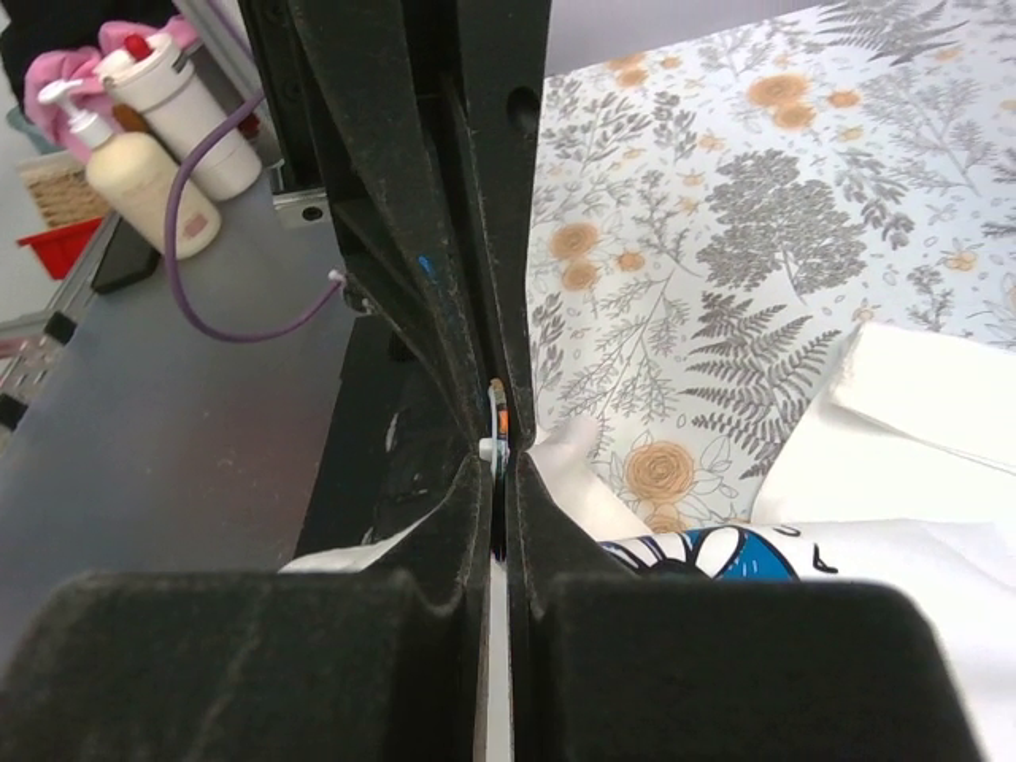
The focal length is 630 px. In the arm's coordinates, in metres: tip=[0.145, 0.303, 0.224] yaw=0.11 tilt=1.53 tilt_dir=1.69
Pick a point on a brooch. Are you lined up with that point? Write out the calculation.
Brooch: at (496, 426)
Going straight down, the gripper lands at: (634, 669)
Error right in the picture ≈ 0.001 m
Error up in the picture ≈ 0.008 m
Picture right, in the arm's axes = (cos(yaw), sin(yaw)) = (cos(0.11), sin(0.11)) = (0.994, 0.110)
Picture up, in the arm's axes = (-sin(yaw), cos(yaw)) = (-0.110, 0.994)
Move = error right · picture right + error up · picture up = 0.001 · (0.994, 0.110) + 0.008 · (-0.110, 0.994) = (0.000, 0.008) m
New position = tip + move = (0.145, 0.303) + (0.000, 0.008) = (0.145, 0.311) m
Distance to move = √(0.000² + 0.008²) = 0.008 m
Lined up (within 0.02 m)? 0.008 < 0.02, so yes
